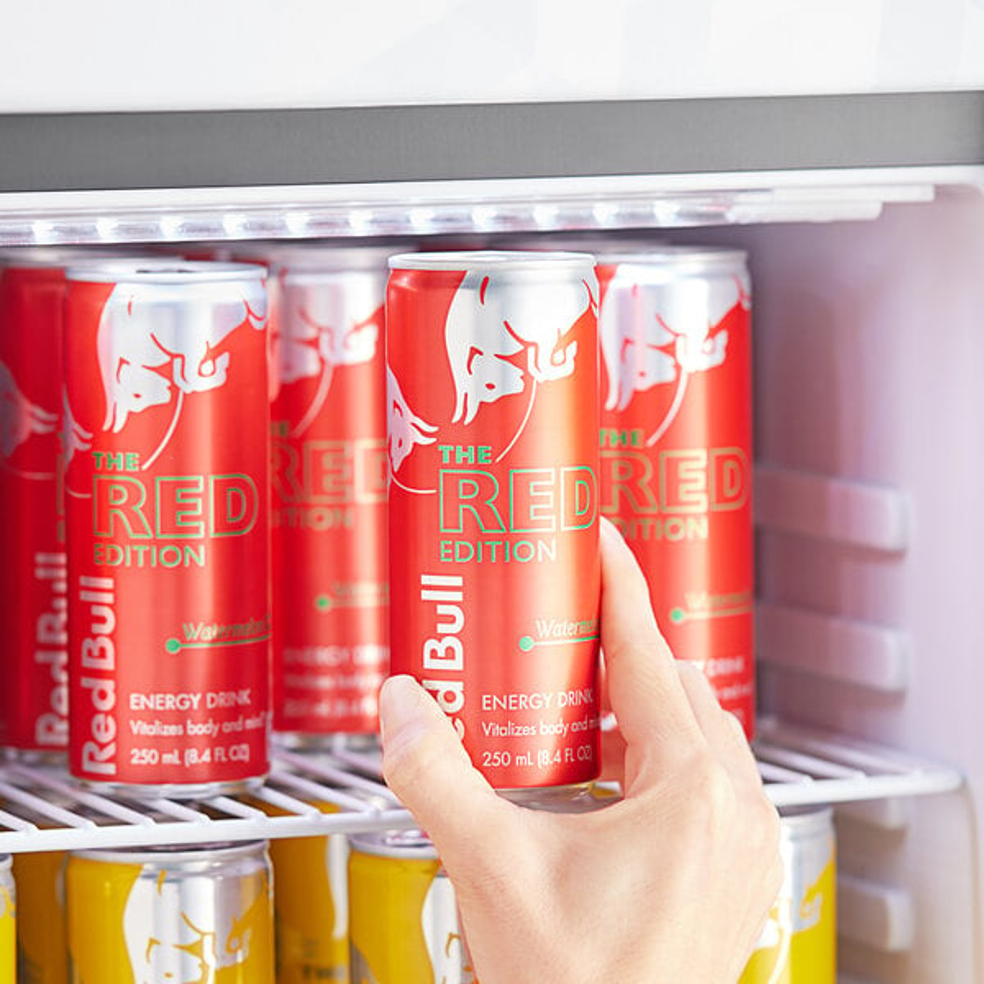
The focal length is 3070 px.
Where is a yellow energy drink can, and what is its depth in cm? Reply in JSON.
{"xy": [310, 906], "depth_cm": 84.8}
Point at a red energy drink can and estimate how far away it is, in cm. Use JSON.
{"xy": [496, 504], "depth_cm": 74.8}
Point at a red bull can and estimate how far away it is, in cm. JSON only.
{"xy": [169, 527], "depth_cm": 79.2}
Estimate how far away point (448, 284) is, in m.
0.747
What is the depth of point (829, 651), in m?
0.899
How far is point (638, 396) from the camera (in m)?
0.827
